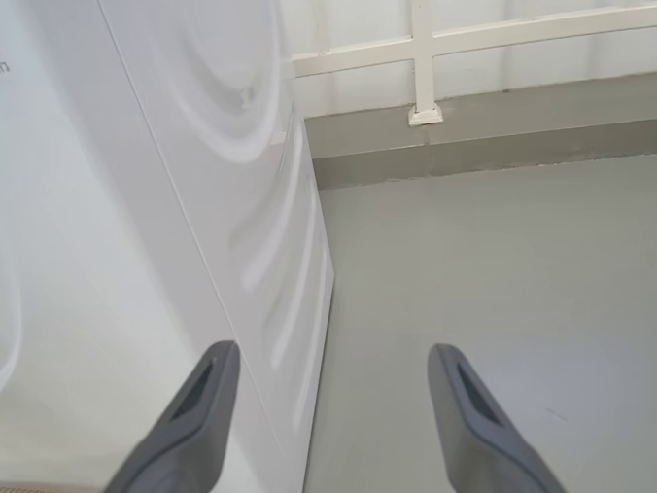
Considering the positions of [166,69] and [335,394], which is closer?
[166,69]

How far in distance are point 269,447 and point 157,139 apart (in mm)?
253

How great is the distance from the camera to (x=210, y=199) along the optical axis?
0.997 feet

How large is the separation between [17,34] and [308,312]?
1.321ft

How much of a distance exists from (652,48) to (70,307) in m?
1.087

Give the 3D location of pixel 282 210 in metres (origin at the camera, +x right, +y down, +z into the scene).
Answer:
(-0.045, -0.035, 0.461)

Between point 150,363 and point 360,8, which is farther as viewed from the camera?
point 360,8

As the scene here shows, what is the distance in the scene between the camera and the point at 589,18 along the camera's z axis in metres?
0.817

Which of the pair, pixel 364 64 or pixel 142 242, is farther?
pixel 364 64

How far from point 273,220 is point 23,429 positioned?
257 millimetres

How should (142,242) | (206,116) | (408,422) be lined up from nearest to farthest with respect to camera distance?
(142,242), (206,116), (408,422)

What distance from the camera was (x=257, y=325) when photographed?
36.5 centimetres

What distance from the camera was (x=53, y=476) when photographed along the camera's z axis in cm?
37.5

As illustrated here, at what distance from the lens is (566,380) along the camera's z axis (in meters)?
0.514

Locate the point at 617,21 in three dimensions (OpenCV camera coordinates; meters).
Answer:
(0.488, -0.379, 0.815)

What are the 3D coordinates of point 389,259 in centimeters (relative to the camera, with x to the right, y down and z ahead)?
(9.5, 2.1, 74.2)

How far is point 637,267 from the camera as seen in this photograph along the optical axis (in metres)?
0.634

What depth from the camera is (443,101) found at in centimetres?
100.7

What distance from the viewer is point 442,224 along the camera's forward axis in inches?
31.37

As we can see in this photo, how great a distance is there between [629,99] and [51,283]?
994mm

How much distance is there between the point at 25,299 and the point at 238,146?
0.589 ft

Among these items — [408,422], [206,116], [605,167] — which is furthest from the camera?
[605,167]

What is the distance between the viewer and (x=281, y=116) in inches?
18.87
